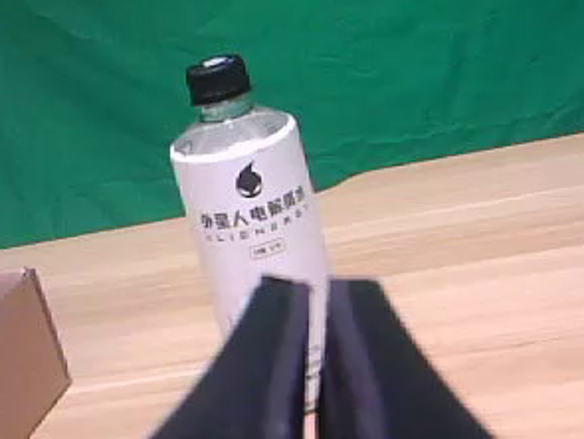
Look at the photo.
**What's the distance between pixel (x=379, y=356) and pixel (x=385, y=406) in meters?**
0.010 meters

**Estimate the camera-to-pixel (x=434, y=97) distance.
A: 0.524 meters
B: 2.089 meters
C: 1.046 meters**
C

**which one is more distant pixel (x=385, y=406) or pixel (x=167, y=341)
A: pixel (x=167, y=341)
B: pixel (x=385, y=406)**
A

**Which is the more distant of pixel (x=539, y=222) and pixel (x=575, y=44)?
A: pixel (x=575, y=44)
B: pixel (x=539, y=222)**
A

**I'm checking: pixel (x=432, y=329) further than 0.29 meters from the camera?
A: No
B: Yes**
B

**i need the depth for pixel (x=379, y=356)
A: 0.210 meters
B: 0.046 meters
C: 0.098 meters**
C

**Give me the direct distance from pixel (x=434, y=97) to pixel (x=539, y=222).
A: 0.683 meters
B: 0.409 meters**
B

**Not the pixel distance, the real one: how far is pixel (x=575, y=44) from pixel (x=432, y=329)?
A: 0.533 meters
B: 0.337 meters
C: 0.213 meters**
A

